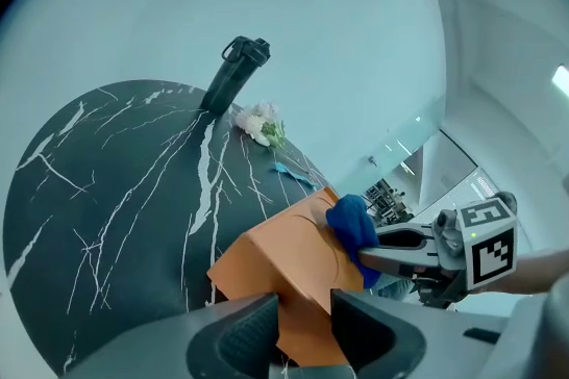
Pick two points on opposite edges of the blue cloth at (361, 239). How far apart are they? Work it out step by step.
True size ≈ 4.4 cm
Opposite edges: (345, 248), (375, 232)
Size in pixels = √((375 − 345)² + (248 − 232)²) = 34 px
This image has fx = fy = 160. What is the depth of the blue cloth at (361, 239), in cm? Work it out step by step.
Depth = focal length × true size ÷ size in pixels = 160 × 4.4 ÷ 34 = 20.7 cm
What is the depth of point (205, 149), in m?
0.24
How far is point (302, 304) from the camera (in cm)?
11.3
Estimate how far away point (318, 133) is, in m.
1.34
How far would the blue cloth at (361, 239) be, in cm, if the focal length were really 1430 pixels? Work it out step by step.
Depth = focal length × true size ÷ size in pixels = 1430 × 4.4 ÷ 34 = 185.1 cm
